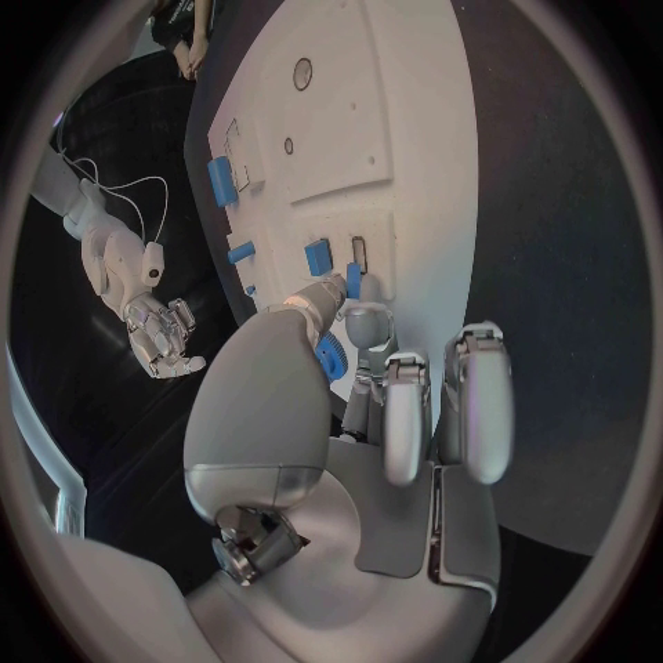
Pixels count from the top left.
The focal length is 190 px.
> What's the camera depth reading for the point at x=500, y=276?
85 mm
> What's the camera depth reading for the point at x=188, y=271?
804 mm
> What's the camera depth reading for the point at x=416, y=337?
148 mm
> What's the camera depth reading for the point at x=423, y=339?
143 mm
> What's the camera depth reading for the point at x=203, y=245?
761 mm
> What's the camera depth reading for the point at x=357, y=220?
129 mm
